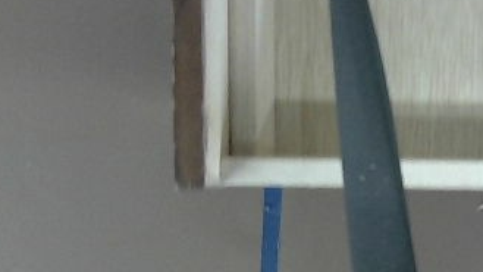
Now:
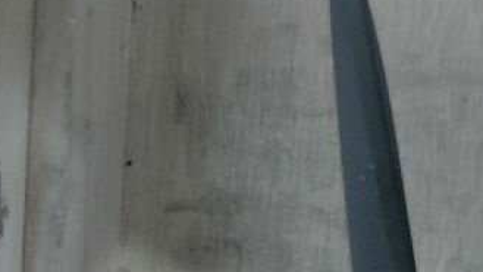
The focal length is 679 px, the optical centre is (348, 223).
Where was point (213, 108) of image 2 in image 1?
out of view
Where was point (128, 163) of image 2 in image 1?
out of view
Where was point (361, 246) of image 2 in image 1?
moved
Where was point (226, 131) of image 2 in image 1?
out of view
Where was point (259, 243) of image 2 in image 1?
out of view
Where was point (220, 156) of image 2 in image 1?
out of view
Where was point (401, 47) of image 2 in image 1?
out of view
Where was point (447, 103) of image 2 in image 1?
out of view
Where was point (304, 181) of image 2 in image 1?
out of view
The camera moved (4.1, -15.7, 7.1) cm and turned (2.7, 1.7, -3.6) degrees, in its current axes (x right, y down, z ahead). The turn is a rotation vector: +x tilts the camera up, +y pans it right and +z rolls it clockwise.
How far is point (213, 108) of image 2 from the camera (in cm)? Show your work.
In image 1: out of view, so can't triangulate
Estimated depth ~ 19.7 cm
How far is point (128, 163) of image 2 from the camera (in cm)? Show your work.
In image 1: out of view, so can't triangulate
Estimated depth ~ 19.9 cm
